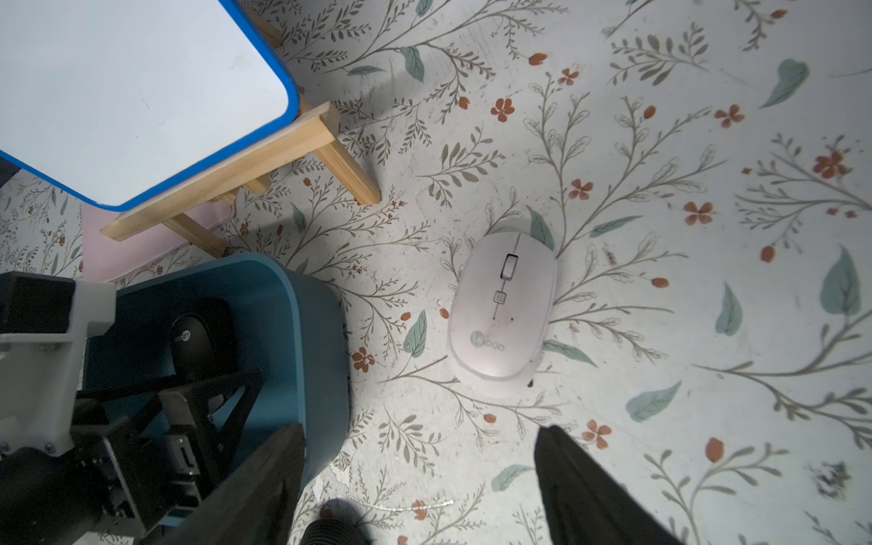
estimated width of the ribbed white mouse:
2.3 inches
